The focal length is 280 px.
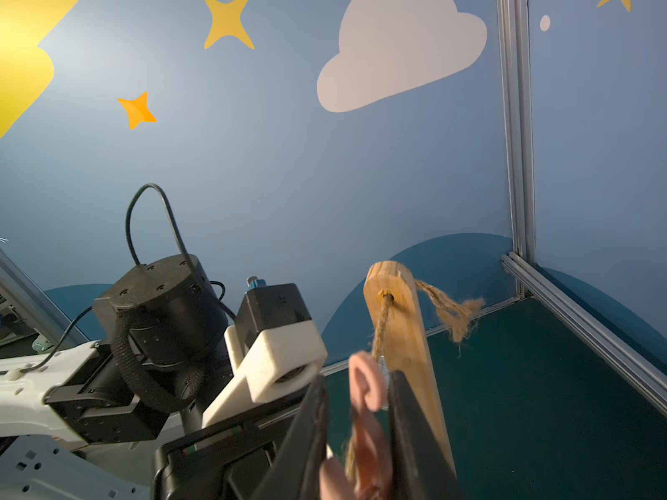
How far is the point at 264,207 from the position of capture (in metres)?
0.549

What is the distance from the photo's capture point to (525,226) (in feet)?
1.882

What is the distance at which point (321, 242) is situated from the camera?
1.925 ft

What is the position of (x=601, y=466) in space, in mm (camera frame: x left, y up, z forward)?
(-384, -290, 390)

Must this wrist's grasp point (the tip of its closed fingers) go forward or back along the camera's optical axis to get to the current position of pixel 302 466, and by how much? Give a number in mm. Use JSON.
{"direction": "back", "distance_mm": 38}

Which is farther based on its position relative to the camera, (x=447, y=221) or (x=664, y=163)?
(x=447, y=221)

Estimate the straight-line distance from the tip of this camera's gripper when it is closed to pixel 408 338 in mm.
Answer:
64

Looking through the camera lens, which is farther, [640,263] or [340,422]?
[640,263]

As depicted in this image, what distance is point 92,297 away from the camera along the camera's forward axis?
0.613 metres

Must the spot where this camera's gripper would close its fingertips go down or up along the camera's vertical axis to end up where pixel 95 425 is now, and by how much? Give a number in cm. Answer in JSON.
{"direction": "down", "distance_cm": 7.8}

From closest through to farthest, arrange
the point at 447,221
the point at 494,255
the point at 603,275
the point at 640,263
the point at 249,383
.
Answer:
the point at 249,383 < the point at 640,263 < the point at 603,275 < the point at 447,221 < the point at 494,255

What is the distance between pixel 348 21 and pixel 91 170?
49.6cm

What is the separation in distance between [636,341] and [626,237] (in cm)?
17.1

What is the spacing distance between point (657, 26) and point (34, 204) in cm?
92.3

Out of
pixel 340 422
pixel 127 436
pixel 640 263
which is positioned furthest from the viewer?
pixel 640 263

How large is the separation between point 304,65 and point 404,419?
503mm

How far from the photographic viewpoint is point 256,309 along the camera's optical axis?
0.151 metres

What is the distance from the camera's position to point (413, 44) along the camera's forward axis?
0.442 m

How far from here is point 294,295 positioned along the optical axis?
16.2cm

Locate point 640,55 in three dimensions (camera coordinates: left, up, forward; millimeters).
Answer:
(-351, 207, 284)

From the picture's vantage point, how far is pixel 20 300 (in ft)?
1.874

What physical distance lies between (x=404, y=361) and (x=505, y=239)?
58.1 cm

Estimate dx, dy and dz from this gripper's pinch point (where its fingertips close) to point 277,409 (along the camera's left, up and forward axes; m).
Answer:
(0.038, -0.037, 0.066)

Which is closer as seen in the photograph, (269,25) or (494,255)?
(269,25)

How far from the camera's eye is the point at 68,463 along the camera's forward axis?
14.45 inches

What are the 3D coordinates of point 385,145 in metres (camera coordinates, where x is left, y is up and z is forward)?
(-0.099, 0.183, 0.508)

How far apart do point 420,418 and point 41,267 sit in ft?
2.544
